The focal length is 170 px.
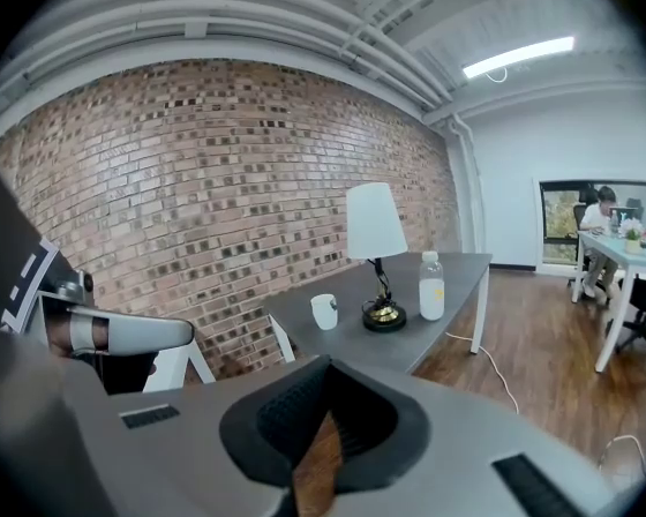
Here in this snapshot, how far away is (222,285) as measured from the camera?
810 millimetres

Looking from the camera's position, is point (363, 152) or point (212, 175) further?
point (363, 152)

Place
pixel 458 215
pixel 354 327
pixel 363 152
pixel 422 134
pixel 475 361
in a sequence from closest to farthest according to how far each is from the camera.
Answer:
pixel 354 327, pixel 475 361, pixel 363 152, pixel 422 134, pixel 458 215

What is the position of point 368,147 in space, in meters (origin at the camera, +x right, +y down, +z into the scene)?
(0.383, -0.956, 1.327)

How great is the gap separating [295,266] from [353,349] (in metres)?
0.699

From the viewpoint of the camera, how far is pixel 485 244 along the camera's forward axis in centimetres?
208.7

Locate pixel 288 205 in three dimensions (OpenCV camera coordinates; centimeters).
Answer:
(-19.9, -30.9, 99.1)

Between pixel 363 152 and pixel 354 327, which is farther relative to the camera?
pixel 363 152

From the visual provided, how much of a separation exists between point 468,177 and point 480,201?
40.5 centimetres

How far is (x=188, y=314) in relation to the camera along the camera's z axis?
71.8 centimetres

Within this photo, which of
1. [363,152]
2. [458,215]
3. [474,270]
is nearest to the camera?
[474,270]

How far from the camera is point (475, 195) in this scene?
6.661 feet

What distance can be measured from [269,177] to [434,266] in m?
0.923

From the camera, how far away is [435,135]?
6.913ft

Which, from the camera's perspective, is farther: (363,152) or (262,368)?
(363,152)

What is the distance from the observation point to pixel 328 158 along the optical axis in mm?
1123

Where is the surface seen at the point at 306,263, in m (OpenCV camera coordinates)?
(-0.103, 0.031, 1.057)

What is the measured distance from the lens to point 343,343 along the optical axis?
1.385ft

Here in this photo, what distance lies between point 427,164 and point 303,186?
185.1cm

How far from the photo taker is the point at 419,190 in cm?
175.0

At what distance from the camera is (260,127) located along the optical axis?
2.859ft

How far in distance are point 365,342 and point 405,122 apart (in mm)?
2377

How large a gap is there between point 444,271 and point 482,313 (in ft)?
1.984
